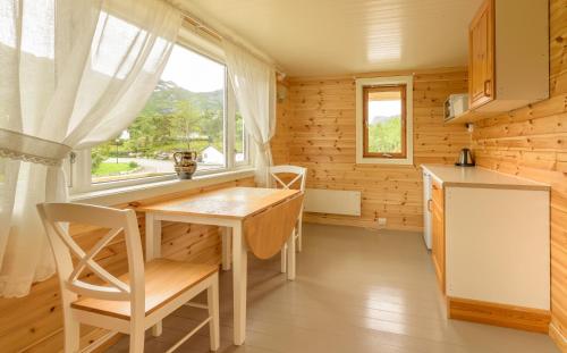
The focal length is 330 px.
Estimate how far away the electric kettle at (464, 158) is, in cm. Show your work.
Opposite edges: (454, 163), (474, 163)
Actual size ≈ 23.2 cm
Size in pixels = 474 - 454 = 20 px
Distance = focal length × actual size / size in pixels = 330 × 23.2 / 20 = 382.8 cm
